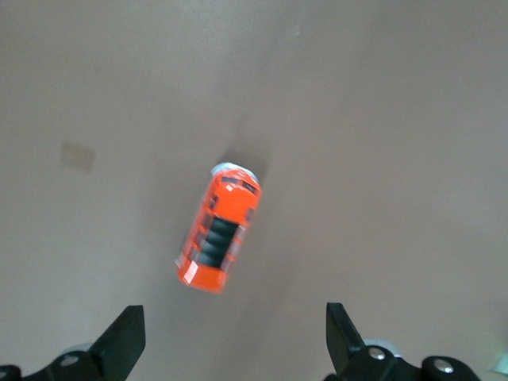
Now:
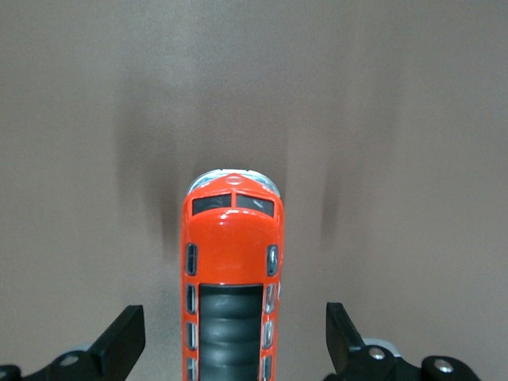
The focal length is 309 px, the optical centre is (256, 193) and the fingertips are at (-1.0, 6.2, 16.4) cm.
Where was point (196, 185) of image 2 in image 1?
[222, 169]
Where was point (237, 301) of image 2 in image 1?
[227, 226]
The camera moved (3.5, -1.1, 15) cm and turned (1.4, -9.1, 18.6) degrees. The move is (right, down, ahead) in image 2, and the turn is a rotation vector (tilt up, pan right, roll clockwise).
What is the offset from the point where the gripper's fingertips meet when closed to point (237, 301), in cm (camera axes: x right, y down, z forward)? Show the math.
Match in image 1: (227, 226)
Lens distortion: small
Corrected for the turn = (227, 226) rotated by (-1.4, 9.1, -18.6) degrees = (289, 233)
Parallax in y = 233 - 301 = -68 px
Pixels from centre = 233 - 193 = 40 px
Depth = (focal length * move down - pixels from centre * move ahead) / parallax = (309 * (-1.1) - 40 * 15) / (-68) = (-339.9 - 600) / (-68) = -939.9 / (-68) = 13.8 cm
Right of the camera = (x - centre x) * depth / focal length = (237 - 256) * 13.8 / 309 = -0.8 cm
Down from the camera = (y - centre y) * depth / focal length = (301 - 193) * 13.8 / 309 = 4.8 cm
From the fingertips = (right, down, depth) - fingertips = (-0.8, 4.8, 13.8) - (-1.0, 6.2, 16.4) = (0.2, -1.4, -2.6) cm
Between the fingers? maybe
